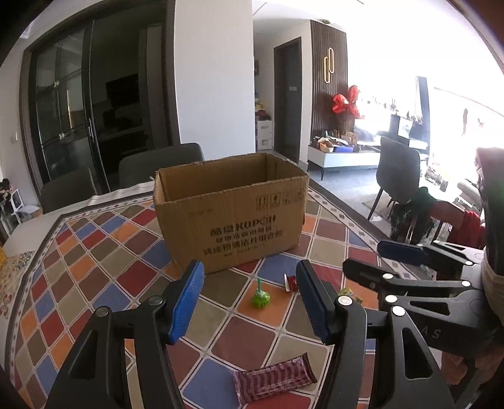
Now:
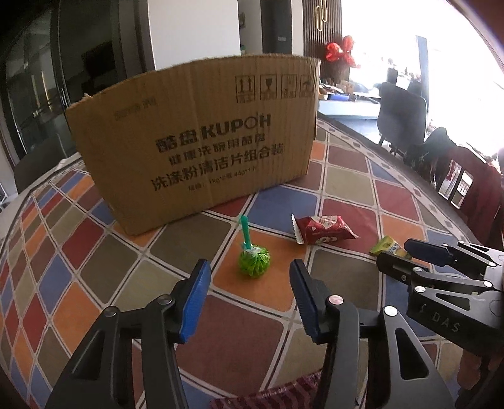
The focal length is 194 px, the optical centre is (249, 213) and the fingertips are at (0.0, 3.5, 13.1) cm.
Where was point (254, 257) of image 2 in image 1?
[261, 297]
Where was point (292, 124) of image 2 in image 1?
[288, 219]
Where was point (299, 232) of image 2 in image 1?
[287, 284]
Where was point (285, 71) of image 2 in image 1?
[285, 189]
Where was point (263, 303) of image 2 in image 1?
[264, 321]
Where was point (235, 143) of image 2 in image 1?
[254, 232]
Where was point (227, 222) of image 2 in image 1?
[245, 276]
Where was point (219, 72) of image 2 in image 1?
[248, 195]
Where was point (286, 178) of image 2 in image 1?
[283, 249]
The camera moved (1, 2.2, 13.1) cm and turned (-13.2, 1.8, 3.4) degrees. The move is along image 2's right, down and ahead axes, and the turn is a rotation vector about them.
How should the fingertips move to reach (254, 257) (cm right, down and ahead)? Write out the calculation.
In image 1: (261, 297)
Lens distortion: too large to triangulate
Estimated depth: about 13.9 cm
Right of the camera = (x - centre x) * depth / focal length = (254 - 249) * 13.9 / 194 = 0.4 cm
Down from the camera = (y - centre y) * depth / focal length = (257 - 213) * 13.9 / 194 = 3.2 cm
From the fingertips = (right, down, depth) - fingertips = (0.4, 3.2, 13.9) - (0.0, 3.5, 13.1) = (0.4, -0.3, 0.8) cm
If I closed now, would that point be between the fingertips? maybe
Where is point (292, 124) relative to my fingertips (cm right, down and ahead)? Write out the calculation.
In image 1: (288, 219)
Lens distortion: too large to triangulate
Estimated depth: about 17.4 cm
Right of the camera: about 4.2 cm
Down from the camera: about -8.9 cm
From the fingertips = (right, down, depth) - fingertips = (4.2, -8.9, 17.4) - (0.0, 3.5, 13.1) = (4.2, -12.4, 4.3) cm
If I closed now, would that point be between the fingertips? no
